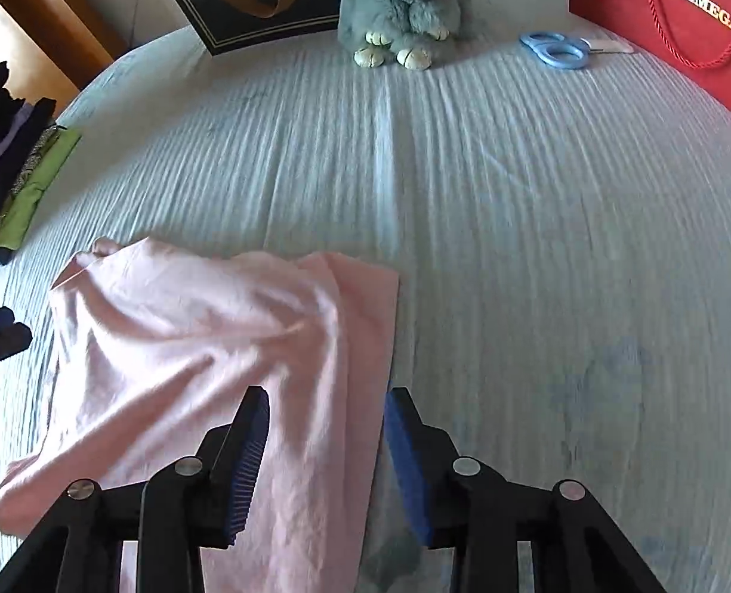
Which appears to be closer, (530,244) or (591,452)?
(591,452)

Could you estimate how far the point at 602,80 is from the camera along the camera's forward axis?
214 millimetres

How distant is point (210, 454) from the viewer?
81 millimetres

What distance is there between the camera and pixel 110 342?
0.182m

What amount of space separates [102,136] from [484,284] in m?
0.461

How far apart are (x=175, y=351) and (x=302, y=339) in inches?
2.79

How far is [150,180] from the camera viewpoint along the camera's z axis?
270mm

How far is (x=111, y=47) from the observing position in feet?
1.771

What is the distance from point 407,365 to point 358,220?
8.7 cm

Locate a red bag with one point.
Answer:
(697,23)

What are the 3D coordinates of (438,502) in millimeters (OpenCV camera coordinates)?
(17, 45, 71)

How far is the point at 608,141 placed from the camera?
0.192 metres

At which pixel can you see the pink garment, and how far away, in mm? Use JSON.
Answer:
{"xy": [220, 369], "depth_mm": 163}

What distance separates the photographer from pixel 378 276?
0.593 ft

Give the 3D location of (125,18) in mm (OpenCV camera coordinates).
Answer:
(-534, -666, 532)

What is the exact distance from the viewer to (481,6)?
0.281 meters

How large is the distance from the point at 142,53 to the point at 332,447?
0.670 m

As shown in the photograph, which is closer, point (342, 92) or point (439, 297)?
point (439, 297)
